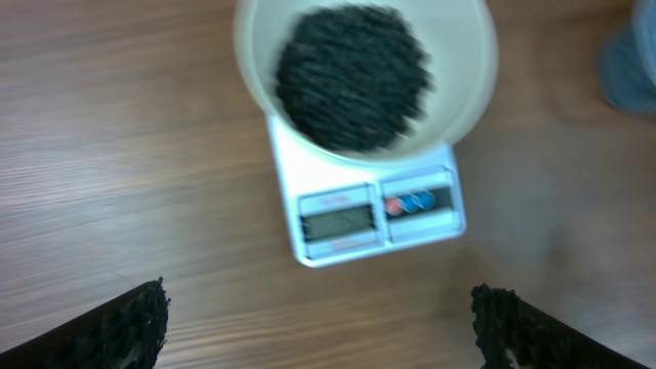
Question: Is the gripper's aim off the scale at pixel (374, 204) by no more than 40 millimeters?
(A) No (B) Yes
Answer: A

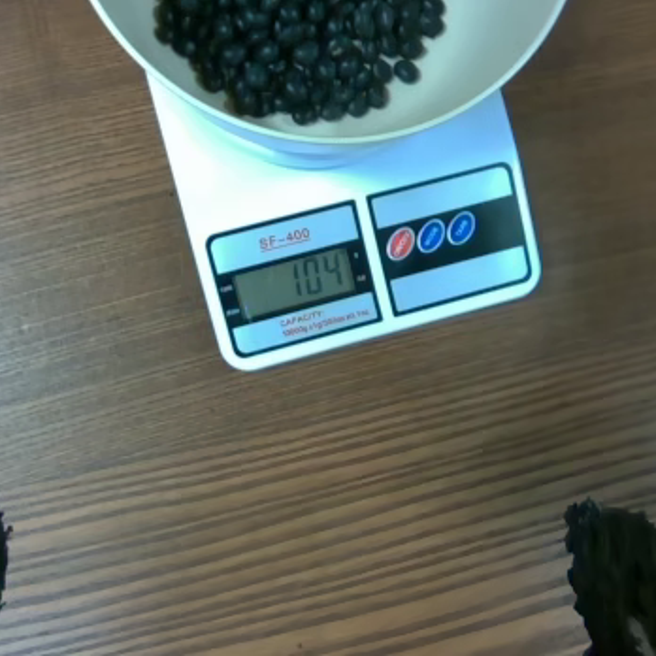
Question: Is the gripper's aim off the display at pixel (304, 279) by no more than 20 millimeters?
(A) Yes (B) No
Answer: B

